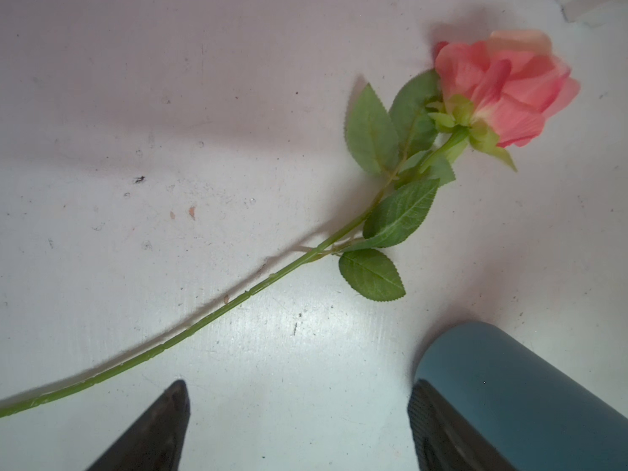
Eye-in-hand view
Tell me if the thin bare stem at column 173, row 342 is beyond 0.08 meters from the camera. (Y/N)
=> Y
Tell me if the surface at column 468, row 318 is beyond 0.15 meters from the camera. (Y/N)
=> Y
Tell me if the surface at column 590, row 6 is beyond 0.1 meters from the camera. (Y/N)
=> Y
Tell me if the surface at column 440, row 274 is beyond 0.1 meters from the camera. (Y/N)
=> Y
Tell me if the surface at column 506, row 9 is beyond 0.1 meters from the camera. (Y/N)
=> Y
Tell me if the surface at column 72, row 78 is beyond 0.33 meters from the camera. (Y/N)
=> N
